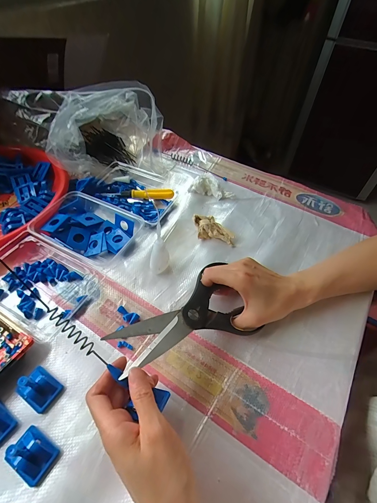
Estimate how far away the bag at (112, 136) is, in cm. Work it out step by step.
Edges: (49, 130), (162, 130)
Physical size: about 24.0 cm
Size in pixels = 162 - 49 = 113 px
Focal length: about 260 px
Depth = focal length * physical size / size in pixels = 260 * 24.0 / 113 = 55.2 cm
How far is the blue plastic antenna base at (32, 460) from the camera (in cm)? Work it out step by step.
Edges: (9, 445), (43, 480)
Physical size: about 4.8 cm
Size in pixels = sqrt((43 - 9)^2 + (480 - 445)^2) = 49 px
Depth = focal length * physical size / size in pixels = 260 * 4.8 / 49 = 25.5 cm
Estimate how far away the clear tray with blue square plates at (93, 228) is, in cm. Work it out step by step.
Edges: (46, 209), (130, 246)
Physical size: about 15.8 cm
Size in pixels = sqrt((130 - 46)^2 + (246 - 209)^2) = 92 px
Depth = focal length * physical size / size in pixels = 260 * 15.8 / 92 = 44.7 cm
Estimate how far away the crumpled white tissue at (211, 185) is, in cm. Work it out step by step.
Edges: (190, 184), (234, 195)
Physical size: about 9.0 cm
Size in pixels = sqrt((234 - 190)^2 + (195 - 184)^2) = 45 px
Depth = focal length * physical size / size in pixels = 260 * 9.0 / 45 = 52.0 cm
